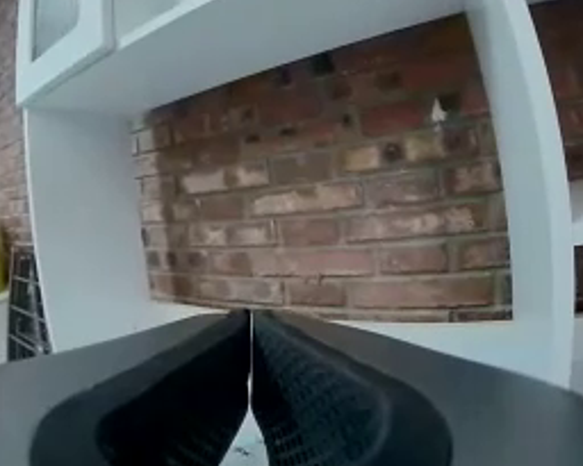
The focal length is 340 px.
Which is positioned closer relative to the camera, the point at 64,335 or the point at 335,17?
the point at 335,17

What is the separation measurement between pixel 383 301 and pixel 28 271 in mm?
1185

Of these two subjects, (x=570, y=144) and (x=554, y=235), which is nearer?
(x=554, y=235)

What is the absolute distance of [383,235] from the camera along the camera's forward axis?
0.578m

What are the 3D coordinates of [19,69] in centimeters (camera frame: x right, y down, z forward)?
(-48.7, -27.1, 45.4)

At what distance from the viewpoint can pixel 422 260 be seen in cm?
56.0

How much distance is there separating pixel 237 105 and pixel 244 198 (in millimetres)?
188

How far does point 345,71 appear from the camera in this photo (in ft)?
1.775

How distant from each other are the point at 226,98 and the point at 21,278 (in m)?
1.034

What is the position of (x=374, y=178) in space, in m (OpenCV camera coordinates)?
(0.139, -0.087, 0.563)

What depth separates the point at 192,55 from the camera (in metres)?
0.415

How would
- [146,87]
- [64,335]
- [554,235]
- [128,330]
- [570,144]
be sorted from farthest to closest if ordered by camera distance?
[128,330], [64,335], [146,87], [570,144], [554,235]

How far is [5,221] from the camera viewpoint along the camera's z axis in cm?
125.2

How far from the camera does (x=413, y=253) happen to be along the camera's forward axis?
0.564 metres

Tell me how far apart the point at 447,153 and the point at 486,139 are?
6.2cm

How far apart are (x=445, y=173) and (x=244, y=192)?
369 millimetres

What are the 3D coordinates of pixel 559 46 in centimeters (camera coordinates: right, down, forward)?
(40.7, -24.9, 39.7)

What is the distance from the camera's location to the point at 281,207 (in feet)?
2.126

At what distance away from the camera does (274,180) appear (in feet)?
2.103

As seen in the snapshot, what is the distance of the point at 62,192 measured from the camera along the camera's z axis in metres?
0.560

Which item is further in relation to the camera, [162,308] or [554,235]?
[162,308]

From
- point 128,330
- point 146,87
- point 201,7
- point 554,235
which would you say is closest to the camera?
point 554,235

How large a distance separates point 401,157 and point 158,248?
23.45 inches
